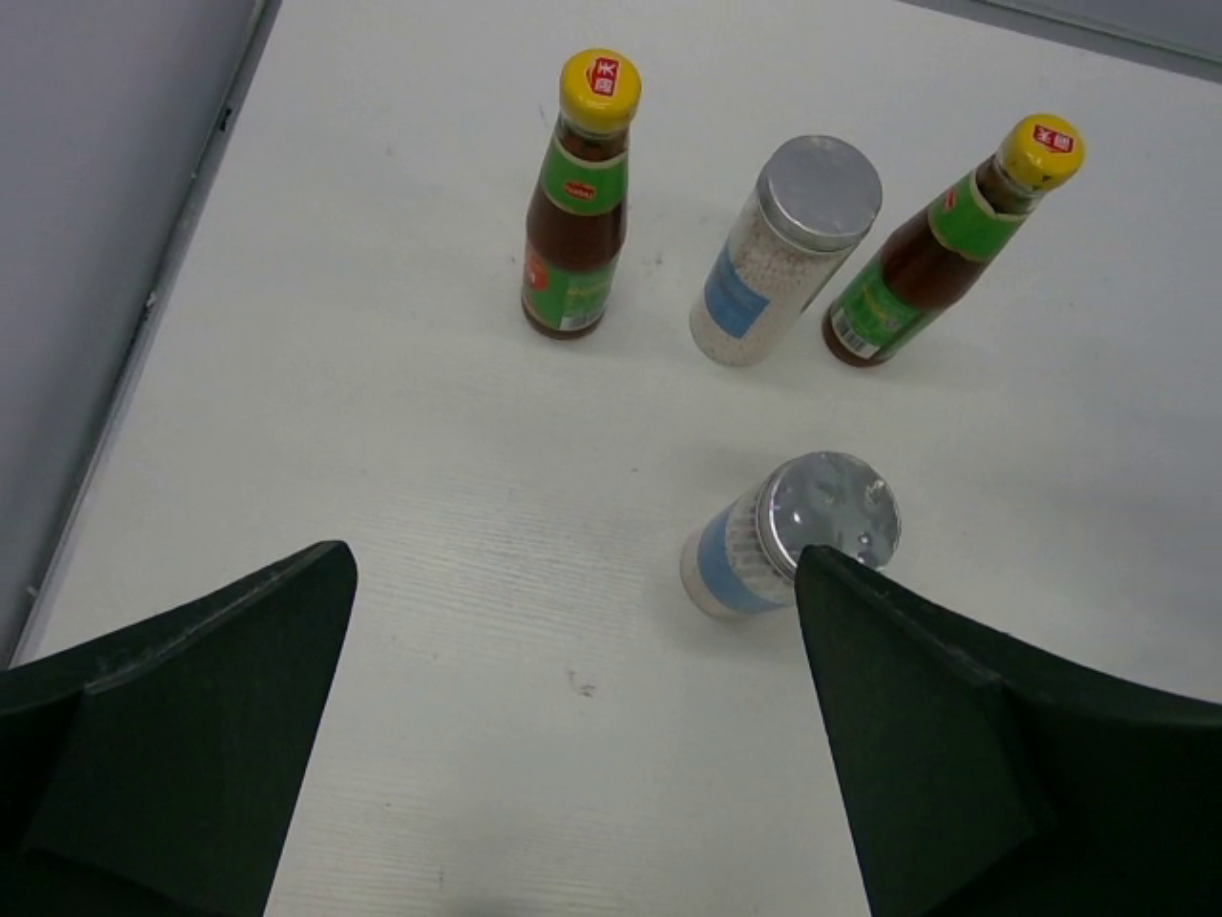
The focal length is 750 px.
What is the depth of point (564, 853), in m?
0.381
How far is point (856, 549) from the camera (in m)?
0.291
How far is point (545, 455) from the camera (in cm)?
43.9
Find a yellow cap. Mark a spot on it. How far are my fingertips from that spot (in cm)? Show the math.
Where the fingertips would meet: at (573, 556), depth ≈ 14.9 cm
Yellow cap: at (600, 81), depth ≈ 28.3 cm
Forward = object depth - fingertip depth = 28.3 - 14.9 = 13.4 cm
Right of the fingertips ≈ 0.5 cm
Down from the fingertips ≈ -16.6 cm
Distance = √(forward² + right² + down²) = √(13.4² + 0.5² + (-16.6)²) = 21.3 cm
